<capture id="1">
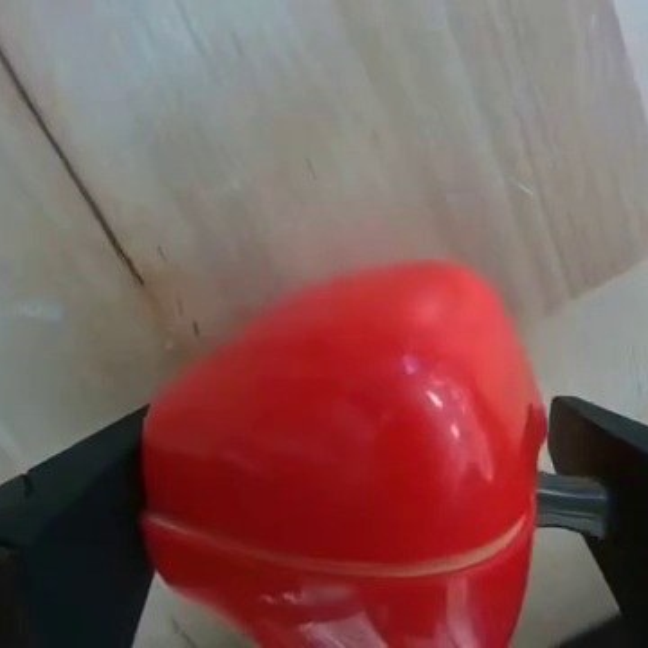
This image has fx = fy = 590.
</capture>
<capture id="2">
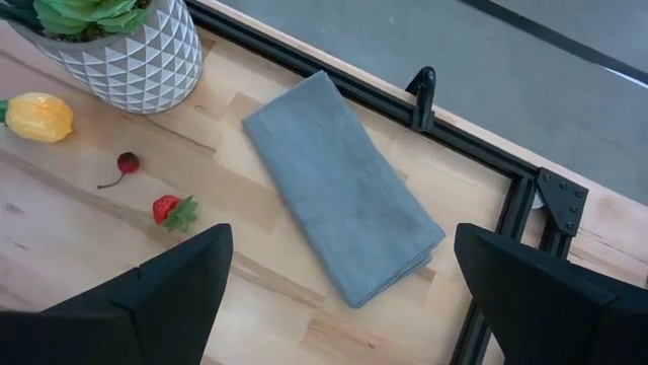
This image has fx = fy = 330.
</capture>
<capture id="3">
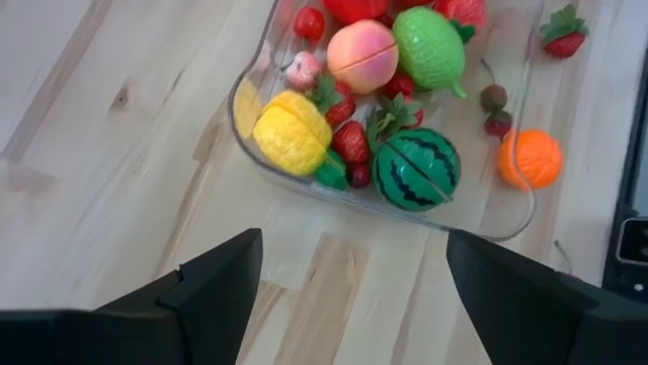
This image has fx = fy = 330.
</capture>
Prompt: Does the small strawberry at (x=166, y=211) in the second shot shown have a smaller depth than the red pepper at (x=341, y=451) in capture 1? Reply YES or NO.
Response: NO.

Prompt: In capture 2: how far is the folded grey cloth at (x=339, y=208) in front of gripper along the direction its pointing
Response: 23.3 centimetres.

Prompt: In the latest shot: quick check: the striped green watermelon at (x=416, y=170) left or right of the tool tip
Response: Right.

